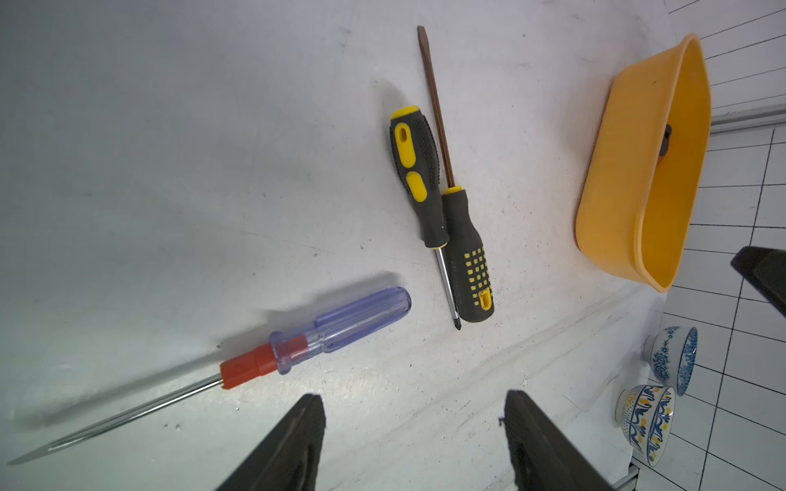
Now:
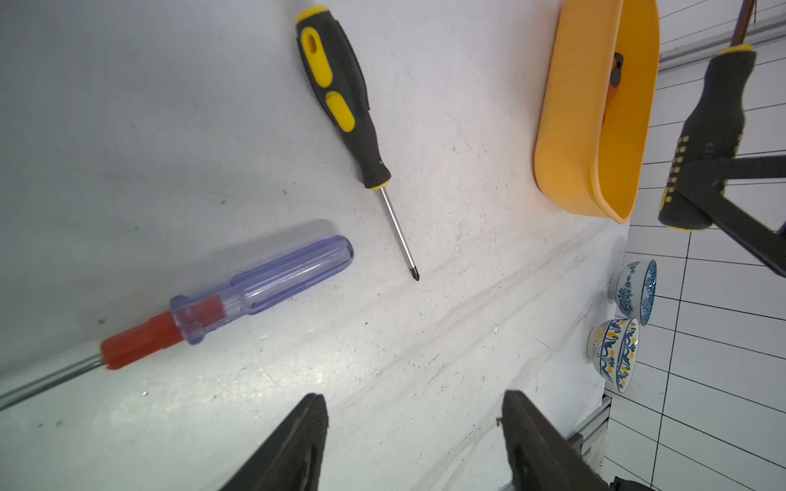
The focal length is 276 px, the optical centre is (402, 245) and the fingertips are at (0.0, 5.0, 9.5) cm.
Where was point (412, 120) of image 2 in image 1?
[470, 186]
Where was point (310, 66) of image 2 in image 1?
[398, 151]
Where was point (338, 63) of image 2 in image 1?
[421, 150]
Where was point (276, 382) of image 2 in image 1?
[332, 412]
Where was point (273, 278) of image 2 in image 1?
[347, 323]
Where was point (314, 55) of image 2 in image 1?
[403, 143]
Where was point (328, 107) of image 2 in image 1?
[407, 182]
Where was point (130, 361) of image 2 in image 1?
[239, 383]
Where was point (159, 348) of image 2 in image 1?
[259, 375]
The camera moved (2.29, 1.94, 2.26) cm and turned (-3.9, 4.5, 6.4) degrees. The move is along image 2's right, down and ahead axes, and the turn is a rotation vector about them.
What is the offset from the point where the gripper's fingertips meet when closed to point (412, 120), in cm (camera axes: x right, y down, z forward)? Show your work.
In image 1: (470, 186)
Lens distortion: small, but non-square pixels can throw off triangulation
Depth by eye ≈ 19.3 cm
Right of the camera ≈ 0.7 cm
Down from the camera ≈ -8.2 cm
Offset = (right, down, depth) − fingertips = (0.7, -8.2, 19.3) − (0.0, 5.0, 9.5) = (0.7, -13.2, 9.8) cm
If I closed now, would that point be between the fingertips? no
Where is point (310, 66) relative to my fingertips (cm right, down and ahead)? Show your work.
In image 1: (398, 151)
Lens distortion: small
With the camera's turn undone = (398, 151) rotated by (3.9, -4.5, -6.4) degrees = (364, 131)
Shift in y = 131 − 66 = 65 px
Pixels from centre = 131 − 245 = -114 px
Depth = (focal length × move down − pixels from centre × move ahead) ÷ shift = (276 × 1.94 − (-114) × 2.26) ÷ 65 = (535.44 − (-257.64)) ÷ 65 = 793.08 ÷ 65 = 12.2 cm
Right of the camera ≈ -4.1 cm
Down from the camera ≈ -7.4 cm
Offset = (right, down, depth) − fingertips = (-4.1, -7.4, 12.2) − (0.0, 5.0, 9.5) = (-4.1, -12.4, 2.7) cm
If I closed now, would that point be between the fingertips? no
